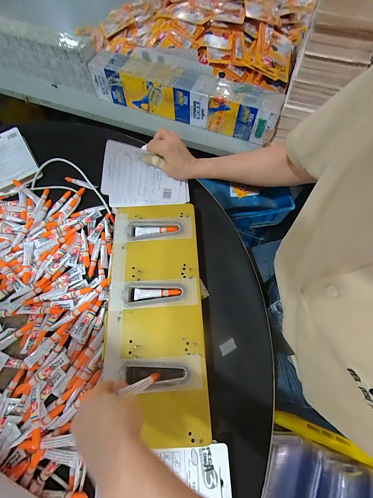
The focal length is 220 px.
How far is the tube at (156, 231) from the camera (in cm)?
45.4
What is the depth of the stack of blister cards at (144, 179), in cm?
46.6
